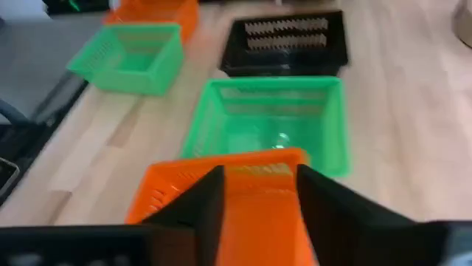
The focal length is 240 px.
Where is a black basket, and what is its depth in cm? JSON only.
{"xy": [287, 45], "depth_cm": 36.1}
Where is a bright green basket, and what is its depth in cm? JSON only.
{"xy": [128, 61], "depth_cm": 42.9}
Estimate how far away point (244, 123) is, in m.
0.308
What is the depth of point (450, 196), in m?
0.219
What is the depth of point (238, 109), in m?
0.307
